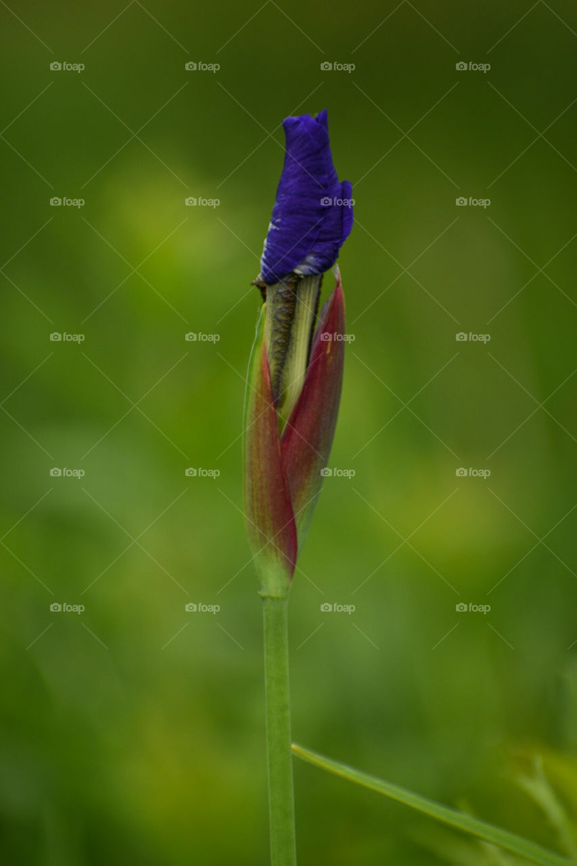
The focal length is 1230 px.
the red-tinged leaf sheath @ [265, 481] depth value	213mm.
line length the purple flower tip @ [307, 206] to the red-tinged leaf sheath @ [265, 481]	48mm.
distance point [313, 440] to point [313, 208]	40mm.
